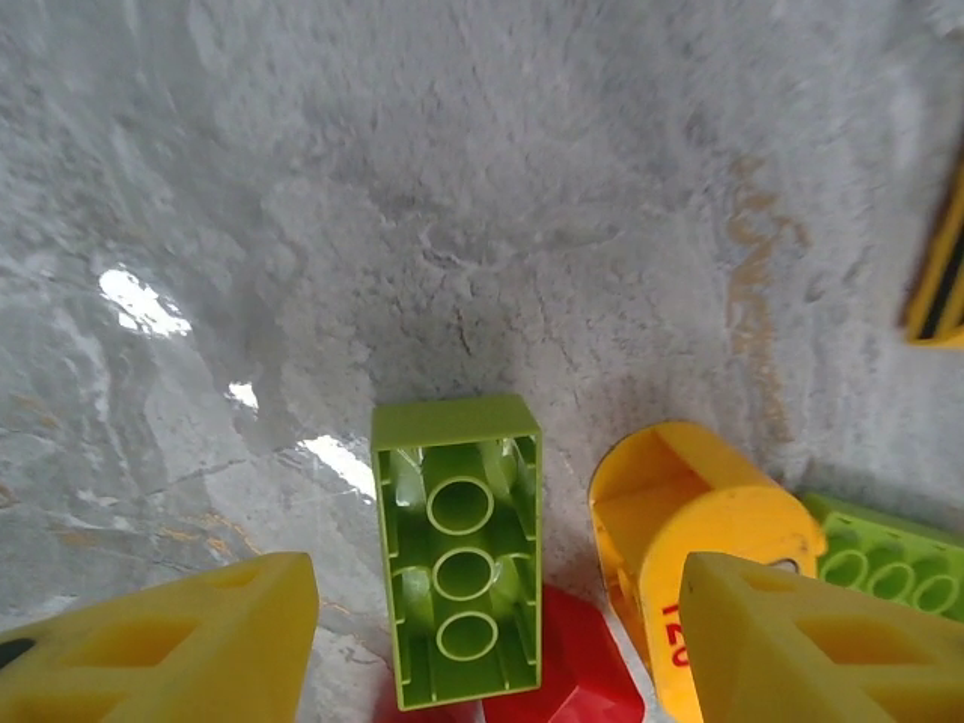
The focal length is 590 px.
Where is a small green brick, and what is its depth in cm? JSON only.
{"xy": [457, 466], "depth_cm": 11.3}
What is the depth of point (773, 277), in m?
0.134
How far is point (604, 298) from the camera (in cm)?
12.9
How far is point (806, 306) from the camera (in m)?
0.137
